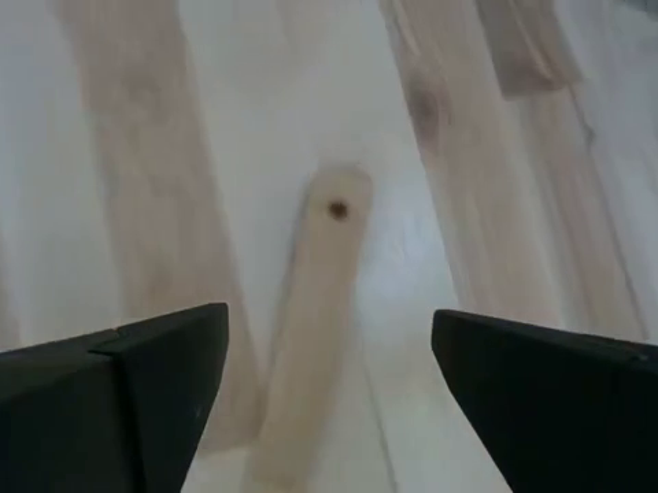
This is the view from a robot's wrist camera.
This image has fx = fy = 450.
Operator: Between pixel (607, 170) and pixel (595, 386), what's closest to the camera?
A. pixel (607, 170)
B. pixel (595, 386)
Robot: B
Operator: From pixel (650, 304), how far is pixel (533, 184)?
A. 44.0 centimetres
B. 7.2 centimetres
C. 24.0 centimetres
D. 13.1 centimetres
Robot: B
Operator: what's the real distance pixel (47, 71) to pixel (595, 386)
A. 21.6 centimetres
B. 11.5 centimetres
C. 40.5 centimetres
D. 76.0 centimetres
Robot: A
Operator: What's the camera depth reading for pixel (650, 304)?
A. 20.0 centimetres
B. 5.2 centimetres
C. 10.2 centimetres
Robot: A
Operator: Pixel (533, 184) closer than 28 centimetres to the lens?
A. Yes
B. No
Robot: A
